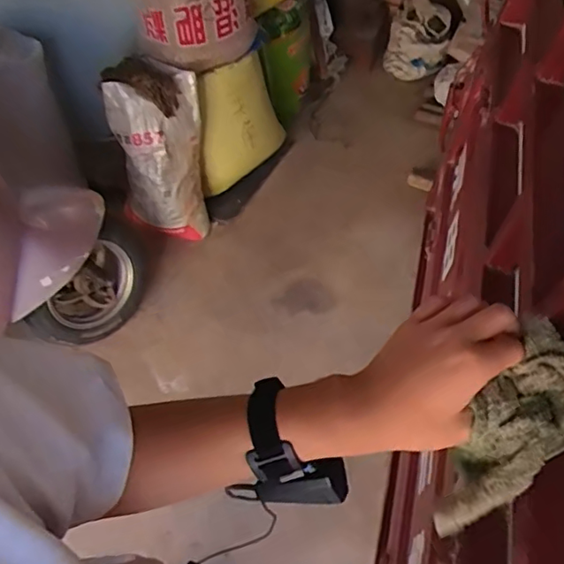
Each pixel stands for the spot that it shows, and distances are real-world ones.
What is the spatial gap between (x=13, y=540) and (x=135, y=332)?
4.806 ft

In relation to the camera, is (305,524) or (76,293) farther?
(76,293)

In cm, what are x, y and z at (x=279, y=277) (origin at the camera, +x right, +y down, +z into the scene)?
(-0.7, -1.5, 177.5)

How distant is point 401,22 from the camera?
2.365 m

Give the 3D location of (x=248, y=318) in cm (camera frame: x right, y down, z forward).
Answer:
(-10.2, 11.3, 172.9)

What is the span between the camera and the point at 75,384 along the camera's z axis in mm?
374

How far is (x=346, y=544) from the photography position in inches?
53.52

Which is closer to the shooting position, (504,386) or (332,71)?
(504,386)

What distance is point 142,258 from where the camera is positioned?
1761 millimetres

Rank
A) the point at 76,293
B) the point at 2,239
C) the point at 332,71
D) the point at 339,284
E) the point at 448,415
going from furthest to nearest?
the point at 332,71, the point at 339,284, the point at 76,293, the point at 2,239, the point at 448,415

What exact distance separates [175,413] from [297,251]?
1405 mm

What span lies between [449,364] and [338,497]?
13.5 centimetres

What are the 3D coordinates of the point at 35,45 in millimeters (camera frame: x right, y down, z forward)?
(-689, -662, 1577)

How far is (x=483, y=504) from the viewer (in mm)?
397

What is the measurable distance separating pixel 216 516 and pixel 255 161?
3.776 ft

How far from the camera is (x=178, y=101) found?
5.141 ft

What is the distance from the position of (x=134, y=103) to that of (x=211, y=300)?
2.011 ft

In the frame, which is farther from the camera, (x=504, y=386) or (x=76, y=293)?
(x=76, y=293)

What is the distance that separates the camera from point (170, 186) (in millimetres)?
1693

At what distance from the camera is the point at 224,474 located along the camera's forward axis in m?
0.418

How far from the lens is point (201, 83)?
67.40 inches

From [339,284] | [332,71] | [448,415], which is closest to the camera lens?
[448,415]

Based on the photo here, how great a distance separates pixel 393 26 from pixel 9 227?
181.9 cm
